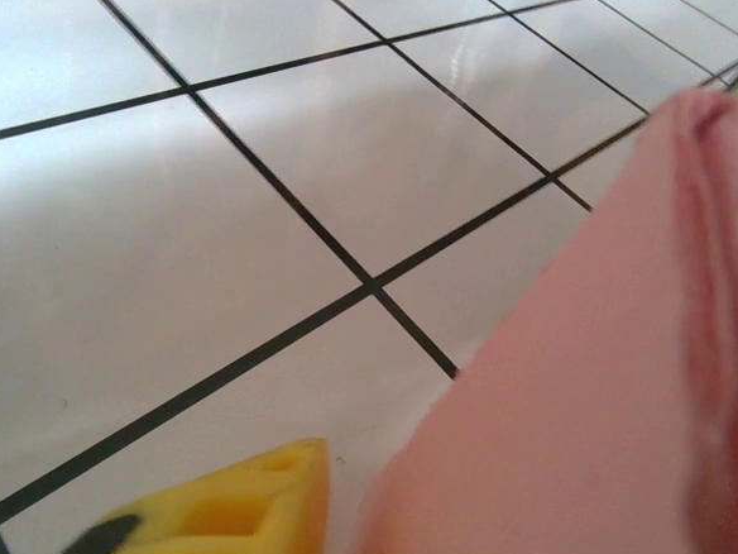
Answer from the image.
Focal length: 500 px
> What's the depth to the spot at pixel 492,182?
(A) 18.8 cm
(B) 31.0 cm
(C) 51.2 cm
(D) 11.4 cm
A
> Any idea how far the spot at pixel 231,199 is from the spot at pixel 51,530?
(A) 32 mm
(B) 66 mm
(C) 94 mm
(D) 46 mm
C
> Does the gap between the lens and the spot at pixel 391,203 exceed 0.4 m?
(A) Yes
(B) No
B
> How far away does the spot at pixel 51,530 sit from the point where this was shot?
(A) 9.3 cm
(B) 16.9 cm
A
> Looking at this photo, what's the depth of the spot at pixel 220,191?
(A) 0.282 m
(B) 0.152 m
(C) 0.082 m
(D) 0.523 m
B
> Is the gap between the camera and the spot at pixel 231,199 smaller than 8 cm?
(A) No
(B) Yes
A
